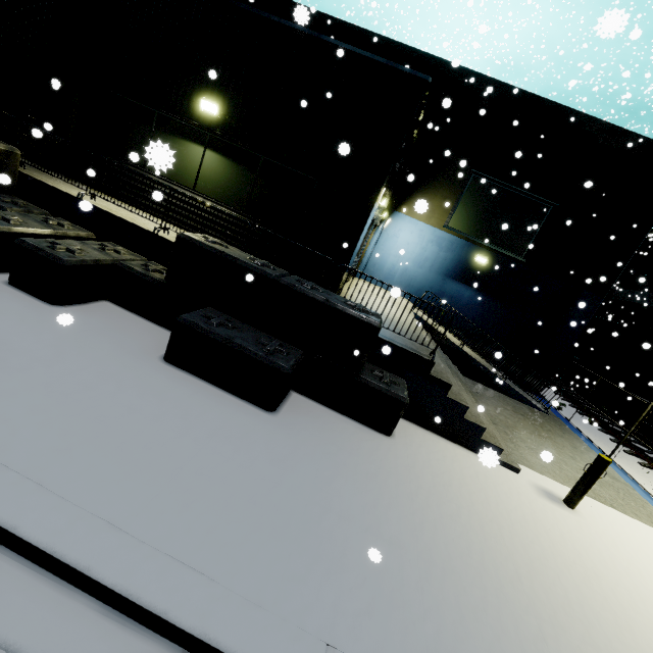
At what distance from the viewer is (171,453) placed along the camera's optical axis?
11.8 feet

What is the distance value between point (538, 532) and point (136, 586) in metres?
5.51

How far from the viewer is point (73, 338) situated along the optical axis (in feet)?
15.7

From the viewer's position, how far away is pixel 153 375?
4.73m

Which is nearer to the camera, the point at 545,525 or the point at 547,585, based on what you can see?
the point at 547,585

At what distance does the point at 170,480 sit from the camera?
3.29 meters

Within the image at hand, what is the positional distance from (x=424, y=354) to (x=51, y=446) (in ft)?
19.3

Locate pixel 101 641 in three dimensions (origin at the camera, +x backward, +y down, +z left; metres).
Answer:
(-2.20, 2.12, 1.51)

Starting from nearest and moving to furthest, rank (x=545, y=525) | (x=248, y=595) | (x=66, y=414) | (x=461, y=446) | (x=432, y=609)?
(x=248, y=595)
(x=432, y=609)
(x=66, y=414)
(x=545, y=525)
(x=461, y=446)

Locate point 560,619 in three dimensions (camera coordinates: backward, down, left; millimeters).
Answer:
(-3664, 3292, -2628)

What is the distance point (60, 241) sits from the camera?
5.88 m

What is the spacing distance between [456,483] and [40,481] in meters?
5.40

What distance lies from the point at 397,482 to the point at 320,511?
1552 mm

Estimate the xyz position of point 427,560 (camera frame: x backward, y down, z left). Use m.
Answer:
(-3.68, 2.64, -1.13)

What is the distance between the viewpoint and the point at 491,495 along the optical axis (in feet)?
17.9

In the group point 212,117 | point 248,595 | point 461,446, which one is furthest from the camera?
point 212,117

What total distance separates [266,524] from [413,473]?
8.94 ft

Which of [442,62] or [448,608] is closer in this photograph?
[448,608]

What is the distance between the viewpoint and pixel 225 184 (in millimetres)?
8289

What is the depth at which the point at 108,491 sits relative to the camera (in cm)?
294

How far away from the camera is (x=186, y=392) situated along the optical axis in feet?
15.4

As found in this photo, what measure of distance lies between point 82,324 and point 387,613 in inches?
221

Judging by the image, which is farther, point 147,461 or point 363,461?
point 363,461
